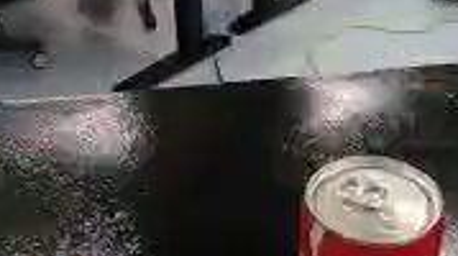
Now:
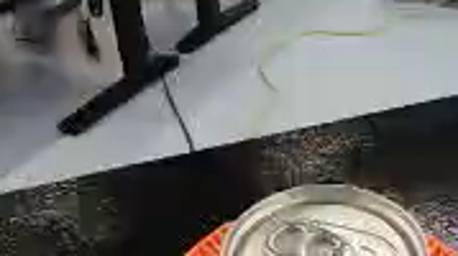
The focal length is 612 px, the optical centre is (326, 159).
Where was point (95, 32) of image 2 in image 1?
[155, 6]
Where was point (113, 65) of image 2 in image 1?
[168, 38]
